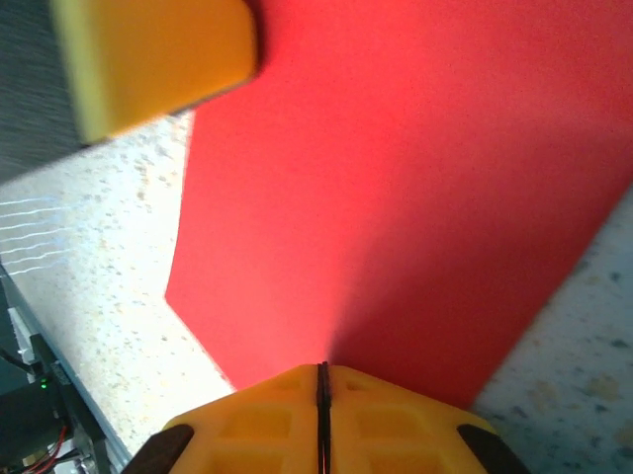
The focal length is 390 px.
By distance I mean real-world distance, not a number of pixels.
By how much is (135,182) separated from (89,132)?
0.095 meters

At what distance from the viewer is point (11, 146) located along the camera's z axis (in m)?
0.062

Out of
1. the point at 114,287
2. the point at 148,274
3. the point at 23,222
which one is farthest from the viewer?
the point at 23,222

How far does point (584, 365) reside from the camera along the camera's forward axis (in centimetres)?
5.6

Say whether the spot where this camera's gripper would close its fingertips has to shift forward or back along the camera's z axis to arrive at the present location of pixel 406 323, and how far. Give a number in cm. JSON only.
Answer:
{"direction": "back", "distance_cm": 1.7}

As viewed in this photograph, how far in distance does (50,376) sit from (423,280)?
43.9cm

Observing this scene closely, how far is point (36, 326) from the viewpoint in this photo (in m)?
0.455

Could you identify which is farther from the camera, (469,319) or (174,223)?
(174,223)

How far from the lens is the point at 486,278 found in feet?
0.206

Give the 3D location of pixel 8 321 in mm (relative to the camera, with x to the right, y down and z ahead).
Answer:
(-475, 124, 587)

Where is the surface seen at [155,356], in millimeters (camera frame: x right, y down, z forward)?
(-77, 55, 183)

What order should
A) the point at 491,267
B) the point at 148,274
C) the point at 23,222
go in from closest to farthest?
the point at 491,267, the point at 148,274, the point at 23,222

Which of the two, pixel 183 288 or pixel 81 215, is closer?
pixel 183 288

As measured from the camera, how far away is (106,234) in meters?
0.191

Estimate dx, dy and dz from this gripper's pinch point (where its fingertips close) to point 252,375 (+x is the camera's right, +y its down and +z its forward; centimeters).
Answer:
(-2.2, 0.8, 3.0)

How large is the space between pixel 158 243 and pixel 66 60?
98 millimetres

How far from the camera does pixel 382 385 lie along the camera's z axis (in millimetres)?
77

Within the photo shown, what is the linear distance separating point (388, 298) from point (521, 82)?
4.4cm

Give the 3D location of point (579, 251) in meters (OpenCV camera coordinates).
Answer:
(0.036, 0.001, 0.053)

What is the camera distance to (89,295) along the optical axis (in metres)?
0.243

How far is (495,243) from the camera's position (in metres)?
0.060

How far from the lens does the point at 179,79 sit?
0.229 feet

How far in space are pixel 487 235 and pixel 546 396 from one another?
0.027 metres

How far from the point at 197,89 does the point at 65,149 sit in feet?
0.083

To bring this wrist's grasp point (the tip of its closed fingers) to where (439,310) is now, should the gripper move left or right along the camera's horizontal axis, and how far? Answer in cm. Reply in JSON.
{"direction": "right", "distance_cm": 2.1}

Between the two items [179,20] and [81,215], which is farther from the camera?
[81,215]

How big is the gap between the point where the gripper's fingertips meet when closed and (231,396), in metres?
0.027
